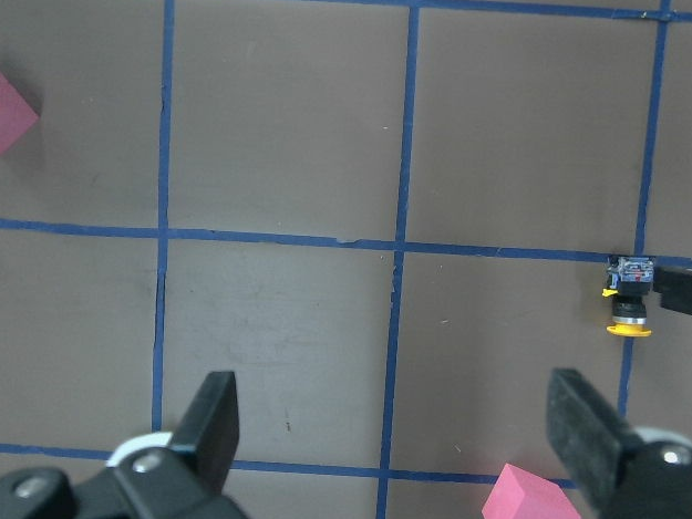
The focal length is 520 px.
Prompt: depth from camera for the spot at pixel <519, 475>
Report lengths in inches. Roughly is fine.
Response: 20 inches

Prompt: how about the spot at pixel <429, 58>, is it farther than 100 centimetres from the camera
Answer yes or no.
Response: No

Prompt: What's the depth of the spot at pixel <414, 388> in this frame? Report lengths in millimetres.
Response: 528 millimetres

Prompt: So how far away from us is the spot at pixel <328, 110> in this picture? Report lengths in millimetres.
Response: 507 millimetres

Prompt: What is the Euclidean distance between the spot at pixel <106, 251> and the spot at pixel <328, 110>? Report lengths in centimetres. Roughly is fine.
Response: 26 centimetres

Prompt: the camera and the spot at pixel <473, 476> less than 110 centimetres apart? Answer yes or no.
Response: Yes

